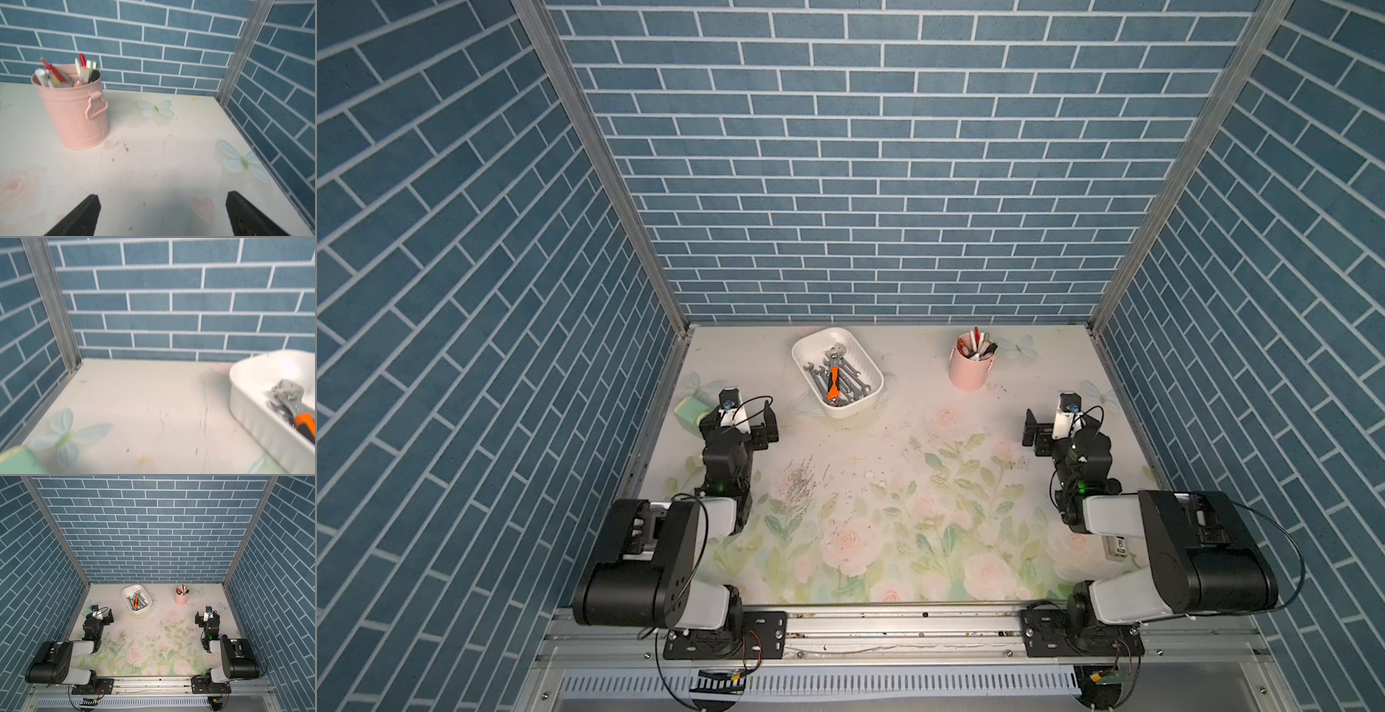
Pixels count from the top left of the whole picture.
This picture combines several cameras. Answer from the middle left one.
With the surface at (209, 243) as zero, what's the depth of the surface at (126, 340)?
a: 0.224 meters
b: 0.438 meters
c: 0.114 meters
c

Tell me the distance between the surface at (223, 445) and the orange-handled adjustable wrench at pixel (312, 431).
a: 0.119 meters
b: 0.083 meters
a

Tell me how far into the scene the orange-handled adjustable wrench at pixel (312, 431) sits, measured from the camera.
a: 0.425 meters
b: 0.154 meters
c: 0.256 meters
c

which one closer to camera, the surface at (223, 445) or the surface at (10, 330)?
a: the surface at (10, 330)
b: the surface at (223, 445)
b

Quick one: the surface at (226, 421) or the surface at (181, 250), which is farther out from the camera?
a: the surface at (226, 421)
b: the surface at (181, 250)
b

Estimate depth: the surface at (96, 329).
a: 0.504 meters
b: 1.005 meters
a

